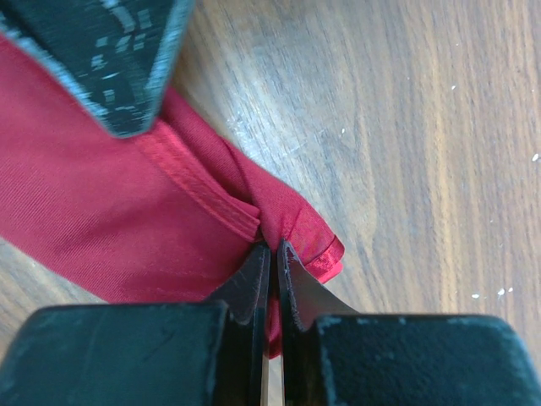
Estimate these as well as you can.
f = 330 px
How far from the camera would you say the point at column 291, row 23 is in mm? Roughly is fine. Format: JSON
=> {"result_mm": 131}
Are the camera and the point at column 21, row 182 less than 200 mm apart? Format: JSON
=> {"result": true}
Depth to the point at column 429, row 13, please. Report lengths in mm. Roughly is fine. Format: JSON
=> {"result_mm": 143}
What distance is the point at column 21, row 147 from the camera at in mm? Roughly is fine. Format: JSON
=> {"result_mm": 114}
